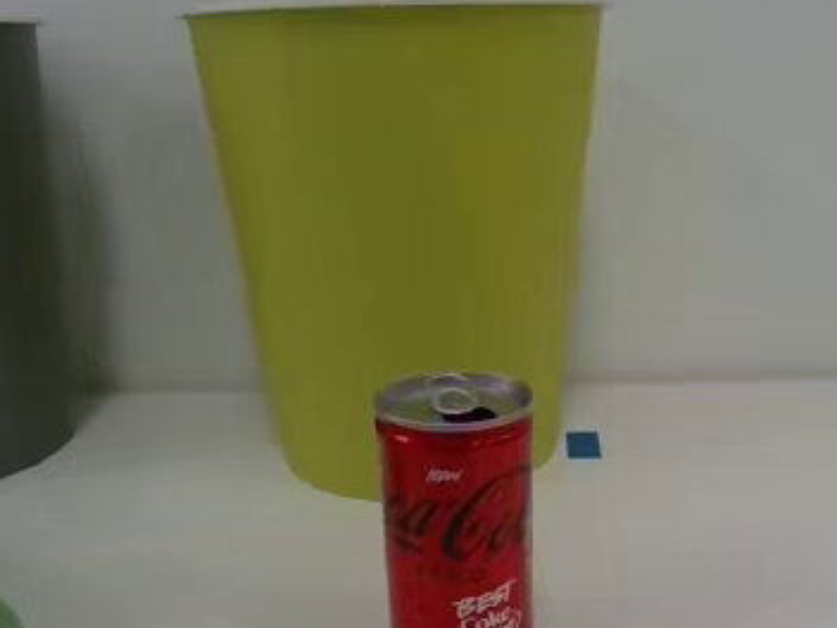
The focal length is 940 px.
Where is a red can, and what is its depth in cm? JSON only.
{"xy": [457, 529], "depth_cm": 29.8}
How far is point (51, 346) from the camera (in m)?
0.528
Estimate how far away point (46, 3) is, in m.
0.538
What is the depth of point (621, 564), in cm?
41.2
